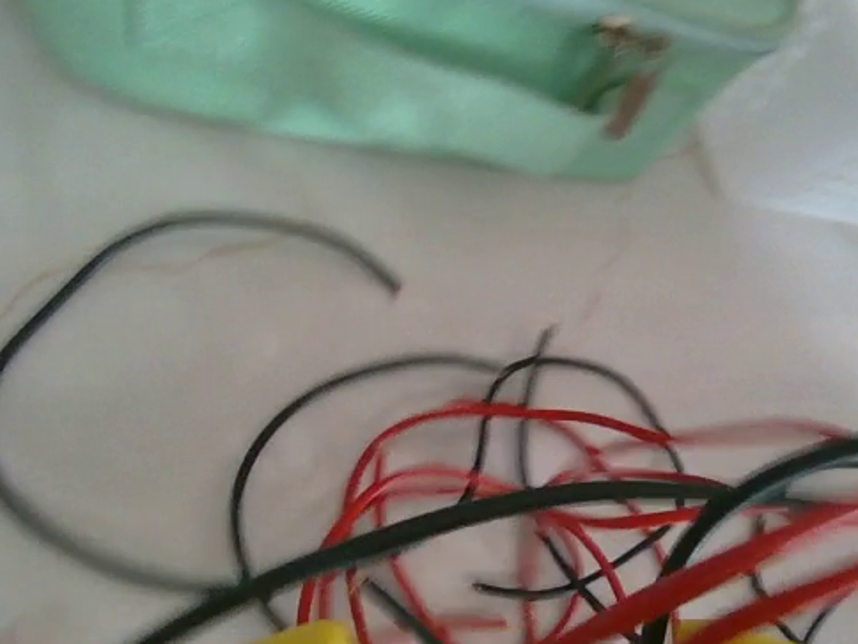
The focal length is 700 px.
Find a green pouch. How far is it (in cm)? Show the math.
Location: (573, 75)
Opposite edges: (78, 75), (734, 75)
Size in the image = 734 - 78 = 656 px
Actual size ~ 22.0 cm
Distance from the camera = focal length * actual size / size in the image = 700 * 22.0 / 656 = 23.5 cm
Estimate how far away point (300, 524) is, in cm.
20.2
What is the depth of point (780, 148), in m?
0.291
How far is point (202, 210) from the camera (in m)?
0.222
